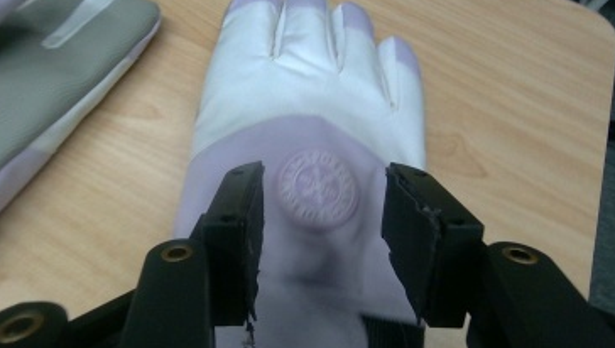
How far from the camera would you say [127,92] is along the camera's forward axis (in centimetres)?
18.7

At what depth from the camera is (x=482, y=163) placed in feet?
0.673

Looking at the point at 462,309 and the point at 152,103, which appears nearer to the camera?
the point at 462,309

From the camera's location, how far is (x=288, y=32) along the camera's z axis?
17.4 centimetres

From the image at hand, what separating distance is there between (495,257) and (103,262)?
0.145 metres

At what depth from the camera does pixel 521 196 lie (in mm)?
199

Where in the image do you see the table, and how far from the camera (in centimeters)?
(607, 76), 25.4 centimeters

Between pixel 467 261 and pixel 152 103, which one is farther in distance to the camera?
pixel 152 103

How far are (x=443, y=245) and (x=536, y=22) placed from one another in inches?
10.57

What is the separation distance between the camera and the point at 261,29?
6.87 inches

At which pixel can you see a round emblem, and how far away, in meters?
(318, 186), 0.115 meters

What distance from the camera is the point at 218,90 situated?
0.520 ft

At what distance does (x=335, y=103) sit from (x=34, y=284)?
0.142 m

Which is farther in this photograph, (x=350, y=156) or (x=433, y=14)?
(x=433, y=14)

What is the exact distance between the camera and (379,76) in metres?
0.174

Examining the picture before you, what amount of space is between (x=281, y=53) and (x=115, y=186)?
9.7 centimetres

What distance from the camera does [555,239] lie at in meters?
0.191

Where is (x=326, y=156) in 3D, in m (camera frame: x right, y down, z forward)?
(0.007, -0.006, 0.126)

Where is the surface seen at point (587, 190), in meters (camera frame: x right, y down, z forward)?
(0.153, 0.009, 0.208)
